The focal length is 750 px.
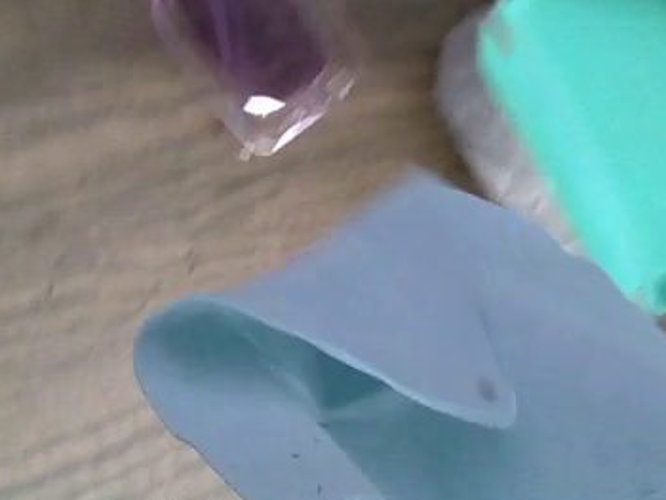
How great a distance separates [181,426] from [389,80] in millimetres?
199

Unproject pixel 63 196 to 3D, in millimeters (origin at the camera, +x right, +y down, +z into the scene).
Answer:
(-82, -16, 227)

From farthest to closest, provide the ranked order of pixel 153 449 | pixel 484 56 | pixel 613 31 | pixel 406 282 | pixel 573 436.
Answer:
pixel 613 31 → pixel 153 449 → pixel 484 56 → pixel 406 282 → pixel 573 436

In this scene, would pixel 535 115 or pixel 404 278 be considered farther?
pixel 535 115

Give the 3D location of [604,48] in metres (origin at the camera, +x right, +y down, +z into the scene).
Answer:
(0.103, -0.076, 0.290)

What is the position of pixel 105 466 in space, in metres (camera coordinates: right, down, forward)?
(-0.075, 0.072, 0.240)

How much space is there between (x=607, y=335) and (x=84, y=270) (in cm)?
15.8

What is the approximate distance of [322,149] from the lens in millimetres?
264

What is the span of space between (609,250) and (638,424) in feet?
0.697

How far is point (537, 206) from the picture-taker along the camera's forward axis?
241 millimetres

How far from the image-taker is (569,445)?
4.88 inches

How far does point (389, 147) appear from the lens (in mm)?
276

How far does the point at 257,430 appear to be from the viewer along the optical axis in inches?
3.85

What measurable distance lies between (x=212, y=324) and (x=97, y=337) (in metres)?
0.144

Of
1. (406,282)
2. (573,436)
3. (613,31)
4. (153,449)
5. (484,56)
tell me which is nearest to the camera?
(573,436)

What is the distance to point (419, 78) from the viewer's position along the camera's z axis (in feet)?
0.916

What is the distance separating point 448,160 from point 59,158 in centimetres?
14.1

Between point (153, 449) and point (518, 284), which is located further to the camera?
point (153, 449)

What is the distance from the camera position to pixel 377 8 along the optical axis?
10.56 inches

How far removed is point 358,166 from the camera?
0.890 feet

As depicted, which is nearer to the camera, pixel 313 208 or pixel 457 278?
pixel 457 278

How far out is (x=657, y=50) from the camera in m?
0.284

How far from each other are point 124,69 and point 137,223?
47 millimetres
